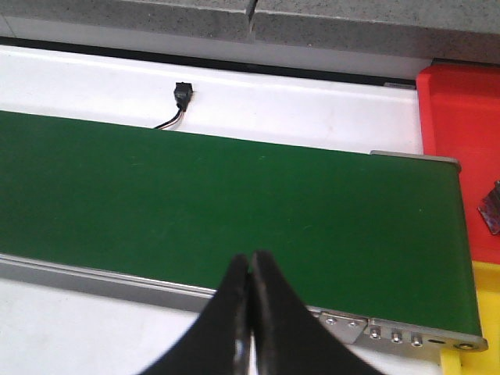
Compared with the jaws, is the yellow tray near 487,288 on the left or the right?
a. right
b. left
a.
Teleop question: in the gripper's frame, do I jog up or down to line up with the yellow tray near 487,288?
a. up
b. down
b.
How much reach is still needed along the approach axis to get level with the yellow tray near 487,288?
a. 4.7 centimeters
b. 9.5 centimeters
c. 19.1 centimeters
c.
